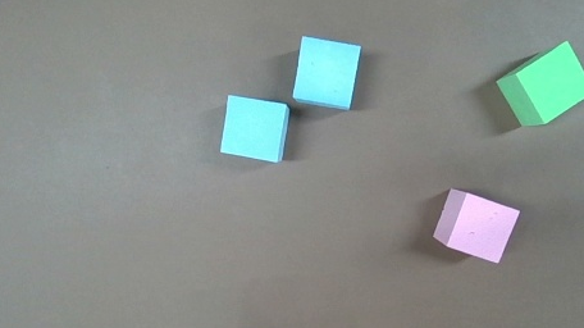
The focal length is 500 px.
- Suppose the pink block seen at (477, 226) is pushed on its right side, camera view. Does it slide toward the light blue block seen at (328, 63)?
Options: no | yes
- yes
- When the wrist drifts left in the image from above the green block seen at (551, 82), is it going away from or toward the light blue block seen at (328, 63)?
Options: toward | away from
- toward
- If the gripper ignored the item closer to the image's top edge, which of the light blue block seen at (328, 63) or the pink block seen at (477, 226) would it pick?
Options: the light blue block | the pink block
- the pink block
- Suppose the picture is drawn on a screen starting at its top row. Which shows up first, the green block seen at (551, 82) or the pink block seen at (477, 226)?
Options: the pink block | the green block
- the green block
